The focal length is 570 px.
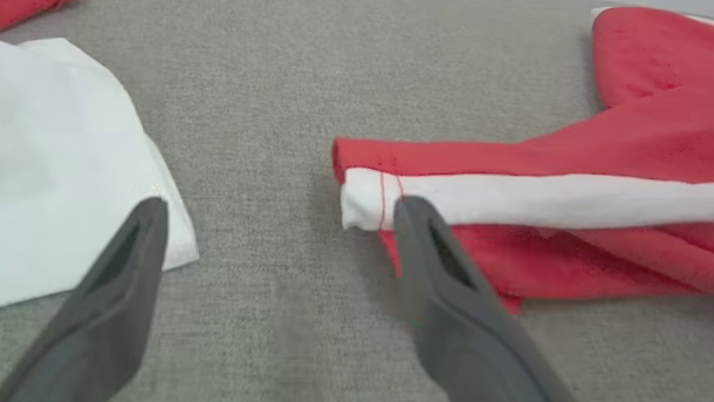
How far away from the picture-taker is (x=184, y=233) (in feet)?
0.543

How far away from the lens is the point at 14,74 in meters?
0.174

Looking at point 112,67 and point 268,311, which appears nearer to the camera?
point 268,311

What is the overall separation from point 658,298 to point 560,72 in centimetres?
14.5

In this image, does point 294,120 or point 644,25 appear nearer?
point 294,120

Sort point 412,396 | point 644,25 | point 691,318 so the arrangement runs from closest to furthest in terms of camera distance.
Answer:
point 412,396
point 691,318
point 644,25

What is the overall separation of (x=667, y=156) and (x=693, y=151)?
1.3 cm

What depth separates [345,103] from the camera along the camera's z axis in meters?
0.242

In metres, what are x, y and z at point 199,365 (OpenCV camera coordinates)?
(-0.042, 0.044, 0.147)

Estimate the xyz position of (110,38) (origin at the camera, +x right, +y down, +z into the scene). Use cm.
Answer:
(-11.1, -7.4, 24.4)

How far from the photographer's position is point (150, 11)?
270mm

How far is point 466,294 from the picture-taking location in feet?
0.281

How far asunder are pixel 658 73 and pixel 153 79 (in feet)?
0.805

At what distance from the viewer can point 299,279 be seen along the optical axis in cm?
17.3

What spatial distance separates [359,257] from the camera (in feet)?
0.607

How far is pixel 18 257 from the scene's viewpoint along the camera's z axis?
0.489 ft

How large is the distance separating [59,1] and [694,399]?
0.296 meters

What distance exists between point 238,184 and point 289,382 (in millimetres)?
73

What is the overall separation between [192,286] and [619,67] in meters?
0.245

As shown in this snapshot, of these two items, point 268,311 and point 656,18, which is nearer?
point 268,311

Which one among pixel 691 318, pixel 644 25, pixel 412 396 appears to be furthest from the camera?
pixel 644 25

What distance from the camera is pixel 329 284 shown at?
175 mm

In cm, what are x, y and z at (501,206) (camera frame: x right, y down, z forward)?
(4.2, 0.2, 17.3)
